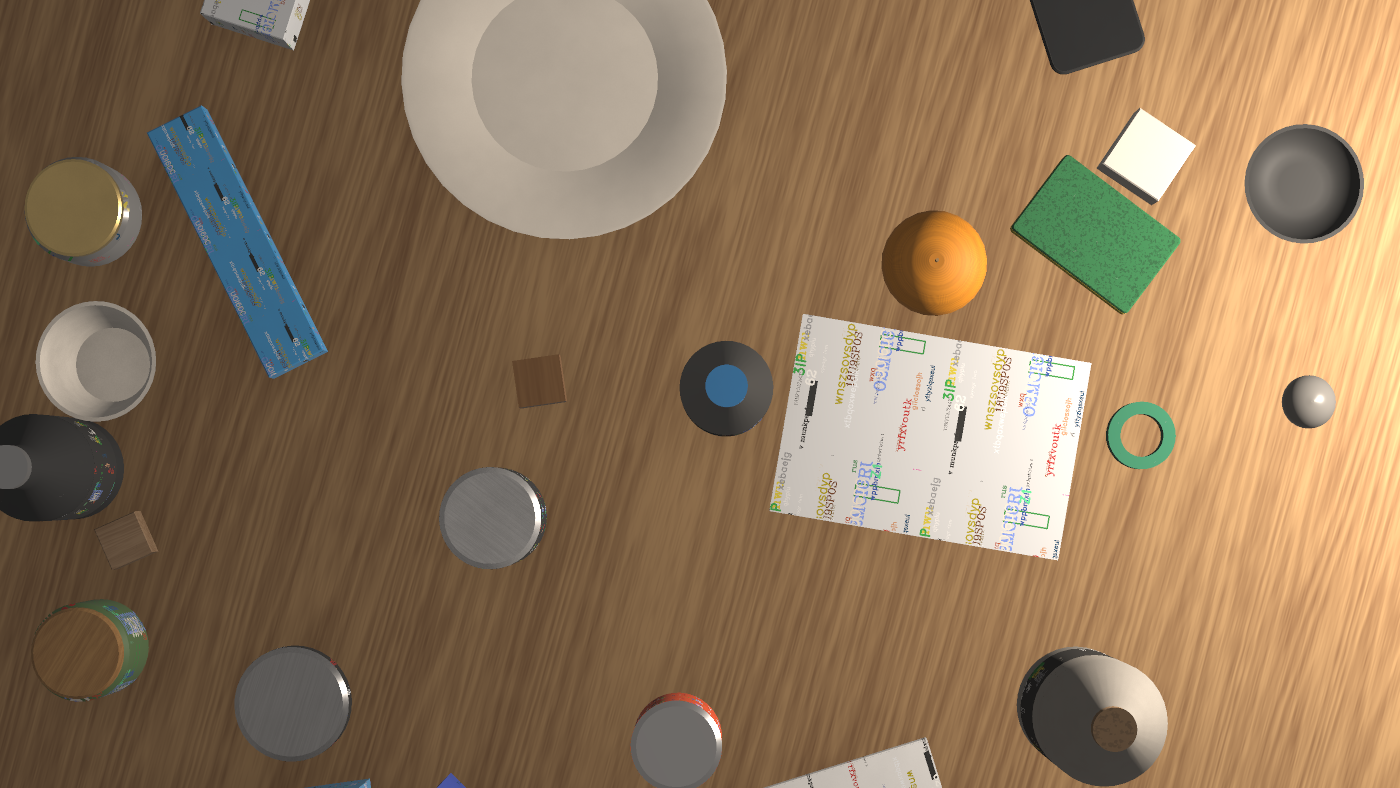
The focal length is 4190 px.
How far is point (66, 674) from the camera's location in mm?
3010

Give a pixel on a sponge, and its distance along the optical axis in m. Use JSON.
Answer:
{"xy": [1095, 234], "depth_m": 3.117}

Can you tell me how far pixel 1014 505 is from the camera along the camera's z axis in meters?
3.117

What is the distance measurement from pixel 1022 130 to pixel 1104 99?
6.6cm

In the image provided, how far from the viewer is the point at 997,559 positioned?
3138 mm

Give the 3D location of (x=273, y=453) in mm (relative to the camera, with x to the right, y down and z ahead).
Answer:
(-320, 45, 3142)

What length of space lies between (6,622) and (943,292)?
743mm

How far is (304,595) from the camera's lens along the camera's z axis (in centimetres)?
313.9

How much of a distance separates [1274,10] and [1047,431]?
361mm

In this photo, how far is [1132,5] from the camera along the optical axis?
10.297 ft

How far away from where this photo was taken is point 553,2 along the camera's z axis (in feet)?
10.316

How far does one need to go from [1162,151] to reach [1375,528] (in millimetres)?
327

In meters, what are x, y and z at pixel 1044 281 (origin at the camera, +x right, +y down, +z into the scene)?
(0.258, -0.084, 3.143)

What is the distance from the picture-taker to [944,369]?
10.234 feet

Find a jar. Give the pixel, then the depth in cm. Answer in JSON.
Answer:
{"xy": [89, 649], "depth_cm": 301.0}

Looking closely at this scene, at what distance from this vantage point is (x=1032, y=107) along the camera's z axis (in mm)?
3145
